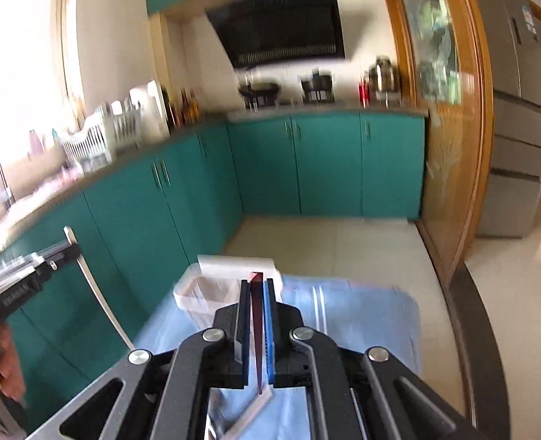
Of the spot at (x=245, y=311) and the spot at (x=192, y=185), the camera is farther from the spot at (x=192, y=185).
Of the spot at (x=159, y=212) and the spot at (x=327, y=375), the camera is farther from the spot at (x=159, y=212).
Of the spot at (x=137, y=358) and the spot at (x=385, y=86), the camera is farther from the spot at (x=385, y=86).
The distance from the camera to the spot at (x=298, y=287) is 0.50 m.
